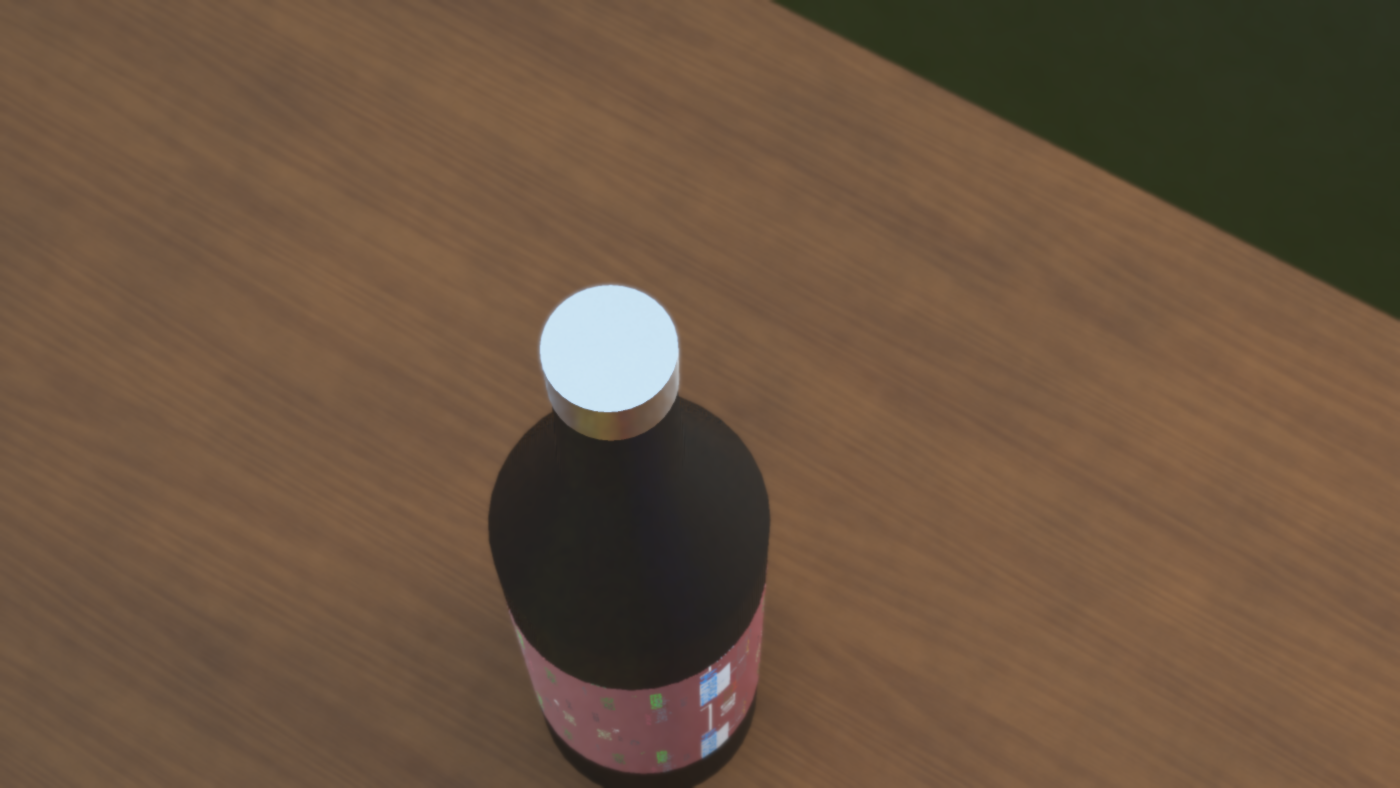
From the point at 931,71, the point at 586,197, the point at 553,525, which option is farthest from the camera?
the point at 931,71

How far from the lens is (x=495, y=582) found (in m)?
0.740

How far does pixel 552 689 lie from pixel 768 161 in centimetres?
27.4

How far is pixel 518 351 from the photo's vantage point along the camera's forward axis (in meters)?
0.774

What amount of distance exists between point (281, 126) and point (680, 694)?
0.336 metres

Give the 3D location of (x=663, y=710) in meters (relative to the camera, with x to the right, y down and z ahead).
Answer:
(-0.011, 0.092, 0.597)

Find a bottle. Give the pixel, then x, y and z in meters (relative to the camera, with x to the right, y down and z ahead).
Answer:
(632, 553), at (-0.017, 0.040, 0.510)

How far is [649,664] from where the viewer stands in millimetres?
547

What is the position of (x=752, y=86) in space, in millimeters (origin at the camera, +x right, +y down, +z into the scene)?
(21, -122, 817)

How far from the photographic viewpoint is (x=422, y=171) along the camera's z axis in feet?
2.637

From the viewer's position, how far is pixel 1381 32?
39.97 inches

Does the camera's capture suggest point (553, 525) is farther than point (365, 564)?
No

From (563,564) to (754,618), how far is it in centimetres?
8.3

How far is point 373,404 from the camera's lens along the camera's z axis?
0.767 m

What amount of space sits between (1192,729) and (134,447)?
395mm

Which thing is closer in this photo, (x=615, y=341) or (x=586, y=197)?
(x=615, y=341)

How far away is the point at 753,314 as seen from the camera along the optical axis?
780mm

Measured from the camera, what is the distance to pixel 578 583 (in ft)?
1.711
